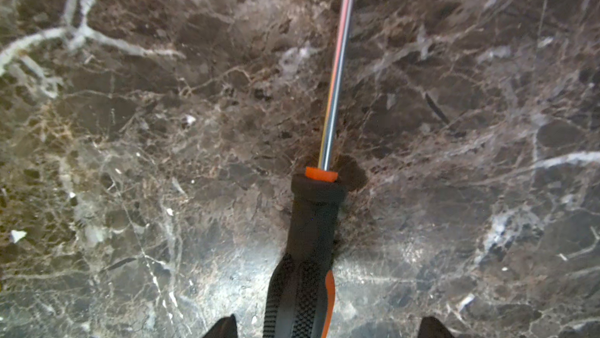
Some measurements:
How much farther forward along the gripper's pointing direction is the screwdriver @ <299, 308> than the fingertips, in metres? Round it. 0.01 m
